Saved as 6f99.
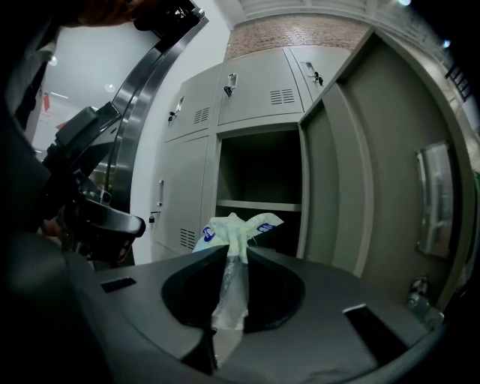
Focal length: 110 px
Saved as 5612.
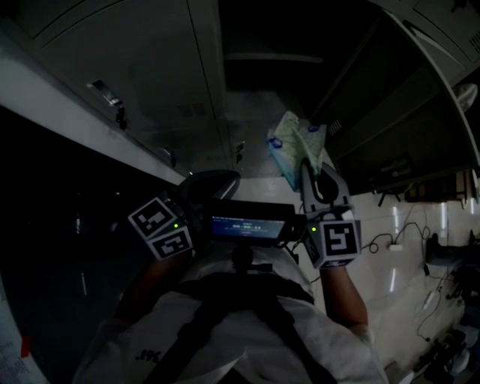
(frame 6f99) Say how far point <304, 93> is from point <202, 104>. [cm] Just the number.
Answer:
37.3
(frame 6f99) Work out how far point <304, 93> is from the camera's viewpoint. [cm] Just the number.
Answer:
24.2
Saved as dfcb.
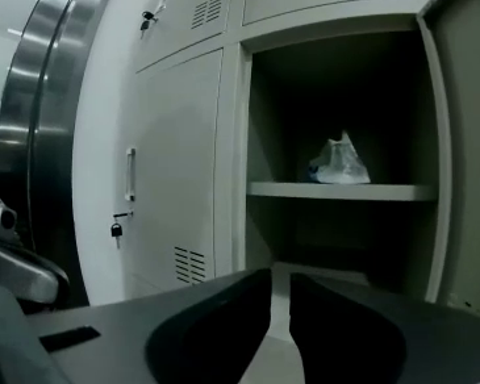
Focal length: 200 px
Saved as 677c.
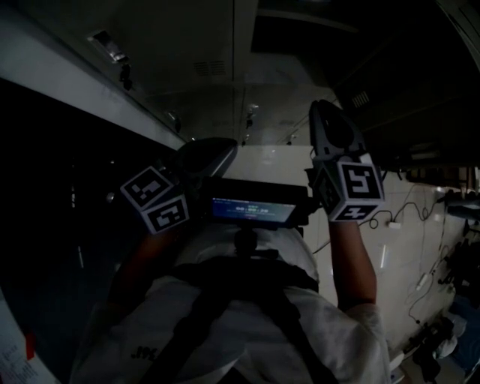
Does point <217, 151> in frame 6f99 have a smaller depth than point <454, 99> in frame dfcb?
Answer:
No.
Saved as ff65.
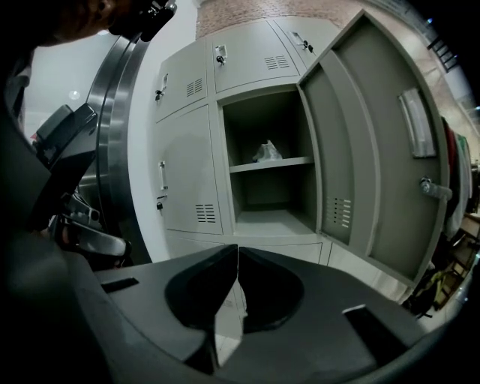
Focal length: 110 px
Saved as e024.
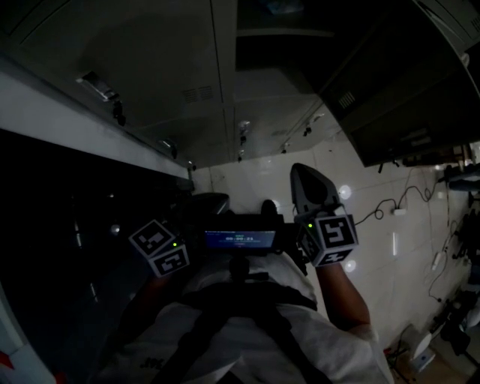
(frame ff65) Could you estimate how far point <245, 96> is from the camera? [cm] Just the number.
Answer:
28.3
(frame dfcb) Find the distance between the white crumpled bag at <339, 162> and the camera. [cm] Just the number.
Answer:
29.3
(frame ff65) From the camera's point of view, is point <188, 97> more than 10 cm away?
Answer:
Yes.
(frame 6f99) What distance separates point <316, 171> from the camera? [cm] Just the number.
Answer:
21.1
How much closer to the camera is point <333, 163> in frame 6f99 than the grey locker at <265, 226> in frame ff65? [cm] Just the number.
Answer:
22.5
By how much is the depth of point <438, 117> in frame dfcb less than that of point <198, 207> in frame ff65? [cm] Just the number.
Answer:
22.7
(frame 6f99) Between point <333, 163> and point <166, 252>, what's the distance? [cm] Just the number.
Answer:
58.4
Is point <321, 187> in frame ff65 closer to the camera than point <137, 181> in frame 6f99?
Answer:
Yes.
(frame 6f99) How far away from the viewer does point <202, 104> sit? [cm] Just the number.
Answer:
38.3
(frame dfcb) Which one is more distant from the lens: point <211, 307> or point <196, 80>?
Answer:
point <196, 80>
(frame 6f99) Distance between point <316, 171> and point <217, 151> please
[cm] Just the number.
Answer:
27.8
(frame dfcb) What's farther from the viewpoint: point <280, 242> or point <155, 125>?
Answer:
point <280, 242>
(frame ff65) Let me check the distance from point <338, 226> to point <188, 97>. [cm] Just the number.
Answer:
60.2
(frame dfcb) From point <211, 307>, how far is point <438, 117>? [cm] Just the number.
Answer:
24.3
